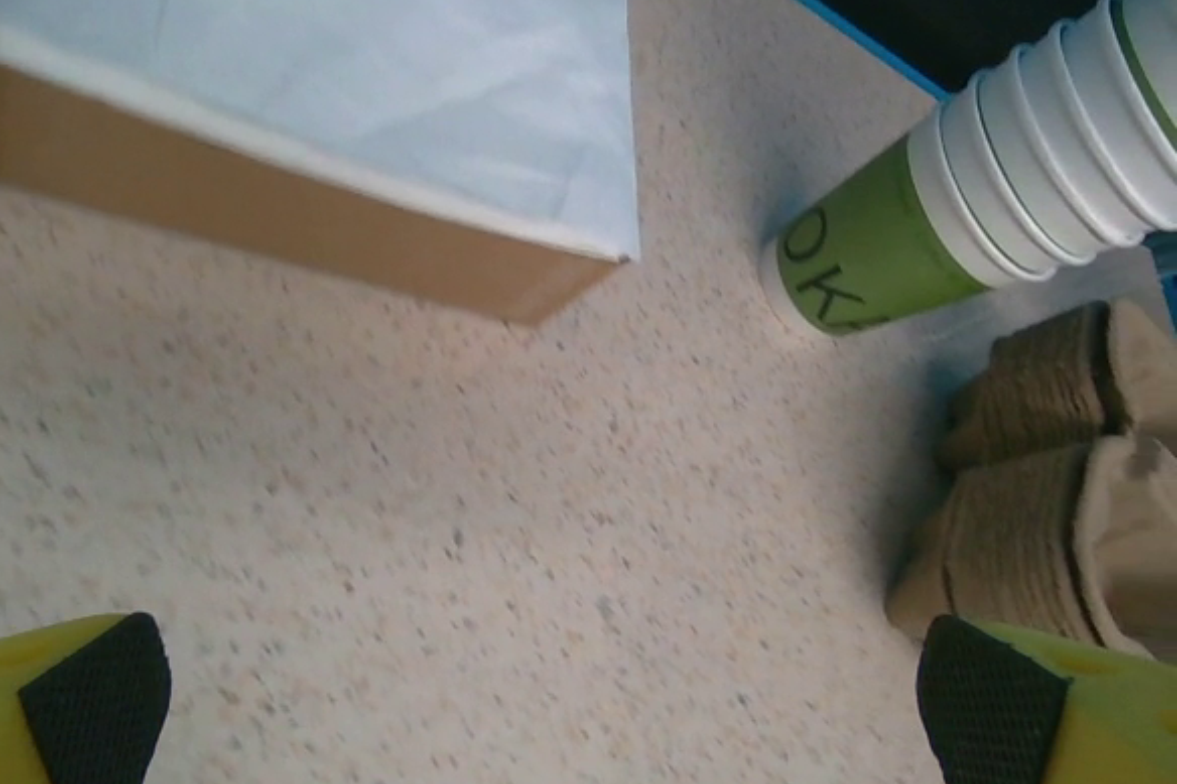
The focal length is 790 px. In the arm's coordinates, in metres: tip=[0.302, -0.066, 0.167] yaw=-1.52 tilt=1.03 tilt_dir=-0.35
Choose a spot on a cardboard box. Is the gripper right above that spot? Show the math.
Cardboard box: at (59, 123)
Where the gripper would land: (233, 695)
Error right in the image ≈ -0.075 m
Error up in the image ≈ 0.132 m
Image right, in the arm's axes = (cos(yaw), sin(yaw)) = (cos(-1.52), sin(-1.52)) = (0.051, -0.999)
Image up, in the arm's axes = (-sin(yaw), cos(yaw)) = (0.999, 0.051)
Move = error right × image right + error up × image up = -0.075 × (0.051, -0.999) + 0.132 × (0.999, 0.051) = (0.128, 0.082) m
Goal = tip + move = (0.302, -0.066) + (0.128, 0.082) = (0.430, 0.016) m
Length of the move = √(0.128² + 0.082²) = 0.152 m
Lined up (within 0.02 m)? 0.152 ≥ 0.02, so no
